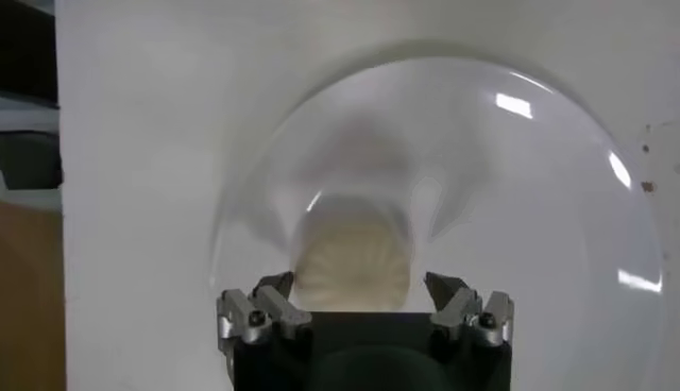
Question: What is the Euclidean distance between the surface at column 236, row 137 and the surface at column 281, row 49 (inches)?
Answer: Straight line: 2.8 in.

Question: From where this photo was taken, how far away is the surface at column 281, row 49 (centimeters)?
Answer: About 25.2 cm from the camera.

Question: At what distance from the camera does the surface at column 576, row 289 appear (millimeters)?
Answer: Roughly 252 mm from the viewpoint.

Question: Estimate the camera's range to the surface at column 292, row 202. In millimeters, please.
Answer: About 243 mm.

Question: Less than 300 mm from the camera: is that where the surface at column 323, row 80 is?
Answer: yep

